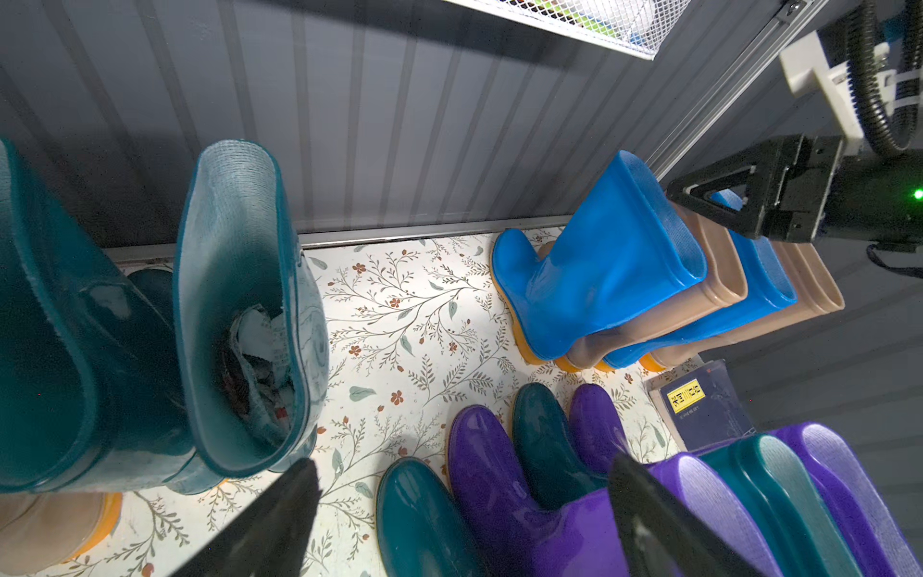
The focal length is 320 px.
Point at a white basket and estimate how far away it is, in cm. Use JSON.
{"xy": [629, 27], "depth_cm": 30.2}
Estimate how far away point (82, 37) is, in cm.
26.3
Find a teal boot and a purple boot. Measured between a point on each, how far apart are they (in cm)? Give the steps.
Teal boot: at (424, 535), depth ≈ 30.7 cm
Purple boot: at (530, 542), depth ≈ 28.5 cm
Difference across the image ≈ 9.7 cm
Depth difference = 30.7 - 28.5 = 2.2 cm
Distance = √(difference across the image² + depth difference²) = √(9.7² + 2.2²) = 9.9 cm
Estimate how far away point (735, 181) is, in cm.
26.4
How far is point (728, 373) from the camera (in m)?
0.663
